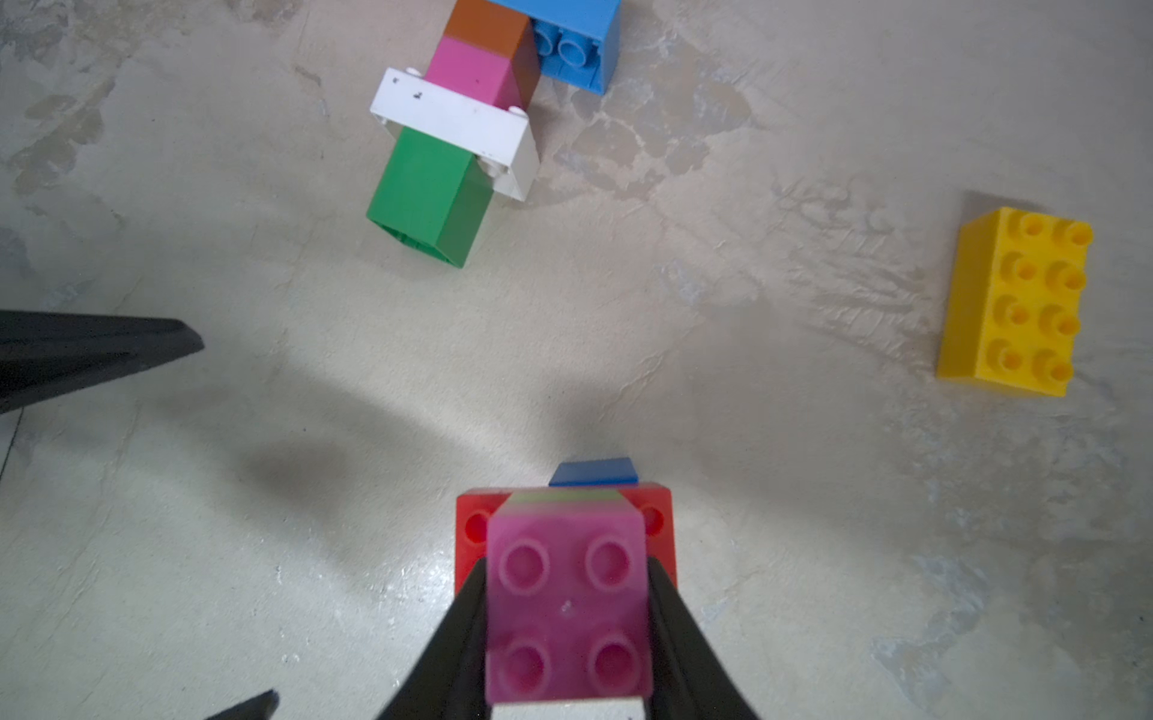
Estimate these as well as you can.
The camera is 0.19 m above the work surface.
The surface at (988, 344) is 0.02 m above the work surface.
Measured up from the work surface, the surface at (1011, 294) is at 0.02 m.
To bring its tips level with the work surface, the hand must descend 0.09 m.
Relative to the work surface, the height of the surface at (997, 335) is 0.02 m.
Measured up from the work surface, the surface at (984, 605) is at 0.00 m.
